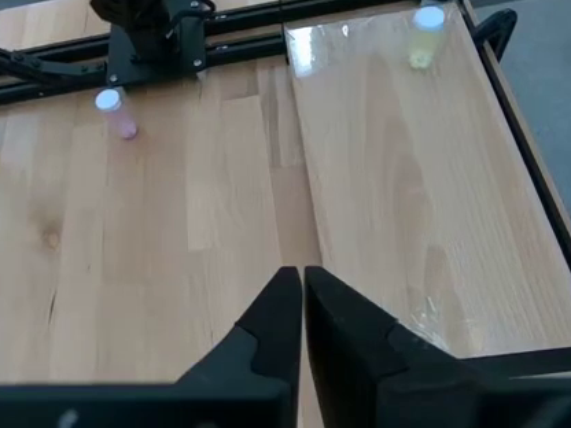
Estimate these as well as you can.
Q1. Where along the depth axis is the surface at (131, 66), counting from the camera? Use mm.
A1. 544 millimetres.

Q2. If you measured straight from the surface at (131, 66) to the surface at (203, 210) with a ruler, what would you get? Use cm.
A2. About 22.1 centimetres apart.

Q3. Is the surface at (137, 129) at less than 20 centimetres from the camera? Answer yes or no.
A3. no

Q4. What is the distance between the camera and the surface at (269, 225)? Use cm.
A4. It's about 45.7 centimetres away.

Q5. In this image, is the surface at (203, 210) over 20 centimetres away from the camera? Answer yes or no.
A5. yes

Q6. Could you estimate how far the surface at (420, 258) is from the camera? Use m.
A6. Looks like 0.380 metres.

